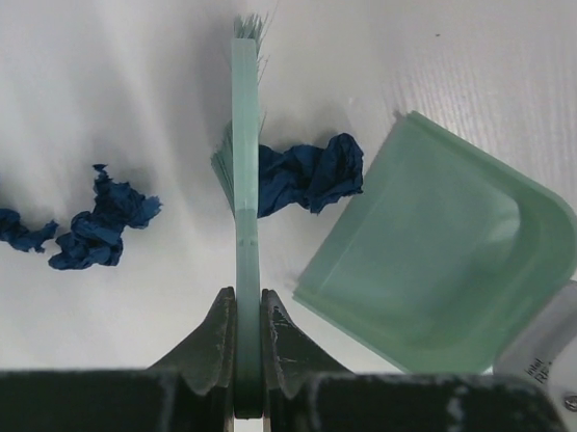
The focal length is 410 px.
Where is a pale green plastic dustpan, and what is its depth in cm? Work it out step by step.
Position in the image: (439, 262)
Edges: (385, 357), (505, 165)
Size in pixels = √((505 - 385)² + (357 - 165)²) = 226 px
Actual size ≈ 15.5 cm
Distance = focal length × actual size / size in pixels = 410 × 15.5 / 226 = 28.1 cm
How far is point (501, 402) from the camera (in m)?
0.034
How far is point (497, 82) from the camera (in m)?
0.242
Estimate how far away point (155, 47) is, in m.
0.246
